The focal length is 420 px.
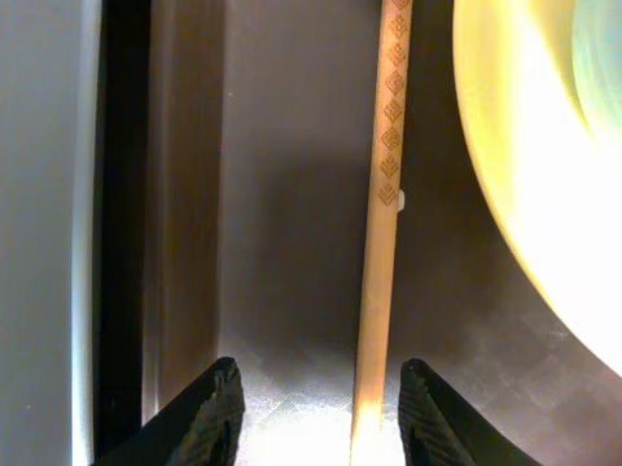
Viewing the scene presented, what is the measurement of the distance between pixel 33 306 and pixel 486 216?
0.103 metres

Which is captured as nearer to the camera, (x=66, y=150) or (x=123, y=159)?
(x=66, y=150)

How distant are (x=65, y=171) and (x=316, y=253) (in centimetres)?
6.0

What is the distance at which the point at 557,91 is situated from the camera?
9.9 cm

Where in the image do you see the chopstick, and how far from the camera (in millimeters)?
(386, 194), 108 millimeters

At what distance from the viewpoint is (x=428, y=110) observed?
108 millimetres

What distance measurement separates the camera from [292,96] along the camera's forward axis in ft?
0.362

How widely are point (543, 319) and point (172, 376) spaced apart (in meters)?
0.098

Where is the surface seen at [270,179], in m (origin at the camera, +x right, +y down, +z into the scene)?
(-0.011, -0.014, 0.112)

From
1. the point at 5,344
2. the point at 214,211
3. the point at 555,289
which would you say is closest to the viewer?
the point at 5,344

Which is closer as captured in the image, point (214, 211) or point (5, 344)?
point (5, 344)

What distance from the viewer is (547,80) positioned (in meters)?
0.099

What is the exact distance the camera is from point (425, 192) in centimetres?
10.9

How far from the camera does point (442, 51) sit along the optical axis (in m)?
0.107

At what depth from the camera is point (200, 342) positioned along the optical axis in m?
0.115

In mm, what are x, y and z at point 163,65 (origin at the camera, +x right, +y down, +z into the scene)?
(-38, -44, 110)

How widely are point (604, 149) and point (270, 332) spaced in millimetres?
95

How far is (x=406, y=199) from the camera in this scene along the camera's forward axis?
0.110m

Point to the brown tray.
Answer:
(272, 194)

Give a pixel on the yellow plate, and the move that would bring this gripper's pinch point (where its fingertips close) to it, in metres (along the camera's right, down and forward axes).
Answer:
(546, 206), offset (0.055, -0.040, 0.002)
